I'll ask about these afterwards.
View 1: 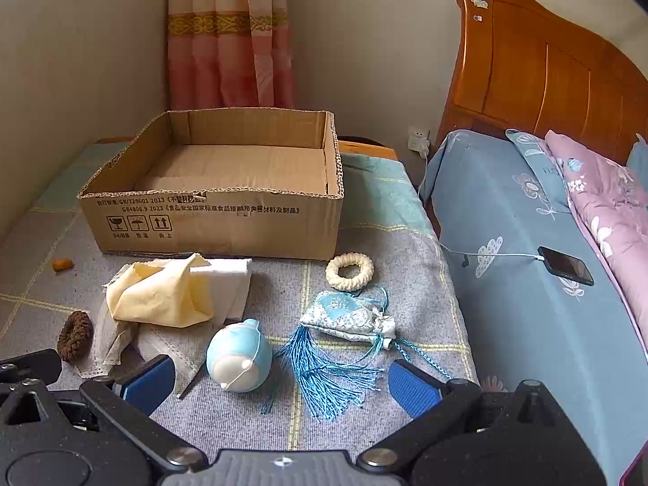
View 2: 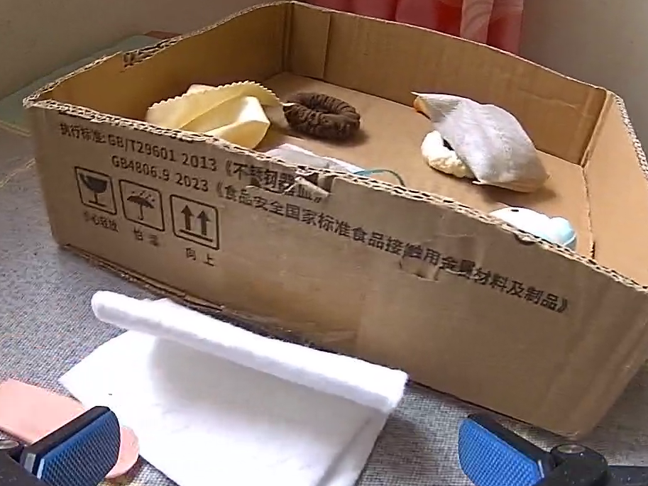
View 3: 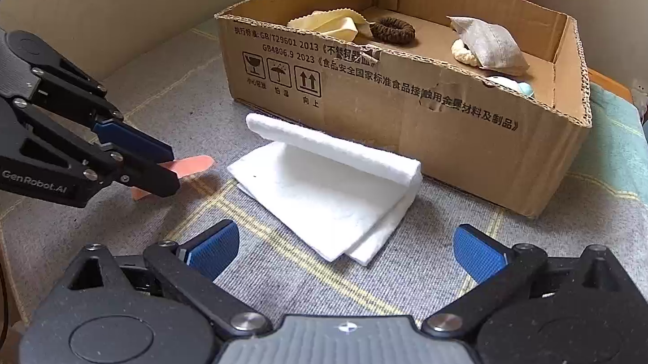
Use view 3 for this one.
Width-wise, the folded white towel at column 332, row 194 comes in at 0.058m.
